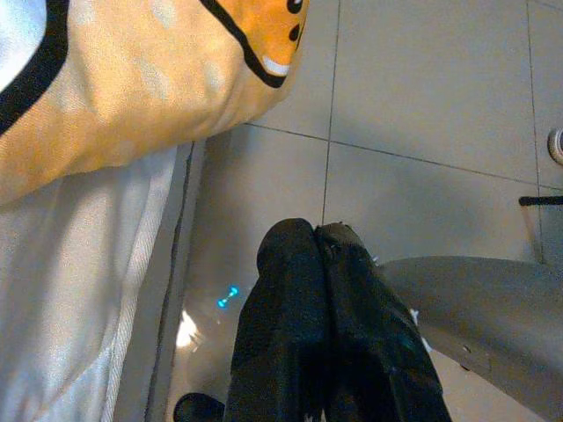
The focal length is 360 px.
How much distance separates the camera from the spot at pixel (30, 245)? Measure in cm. About 11.9 centimetres.
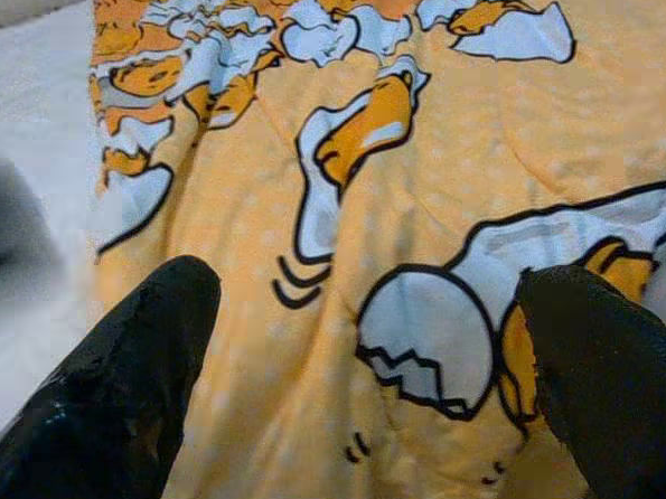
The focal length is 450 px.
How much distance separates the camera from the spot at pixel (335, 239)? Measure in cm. About 31.0 centimetres.
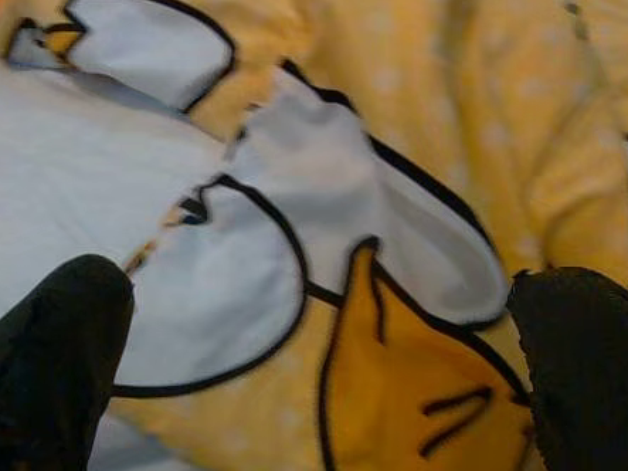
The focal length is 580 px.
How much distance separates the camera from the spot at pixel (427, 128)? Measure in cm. About 24.5 centimetres.
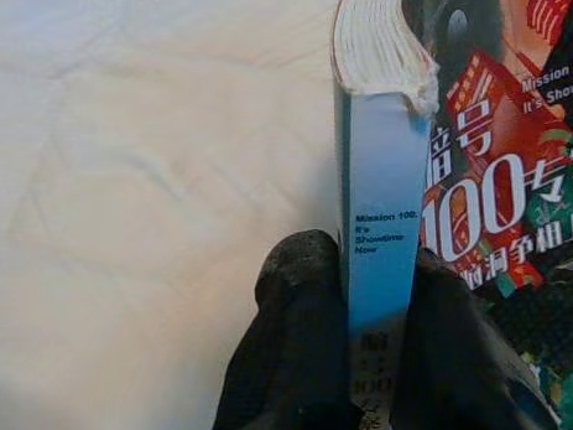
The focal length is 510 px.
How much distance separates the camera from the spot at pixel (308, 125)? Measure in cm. About 23.8 centimetres.
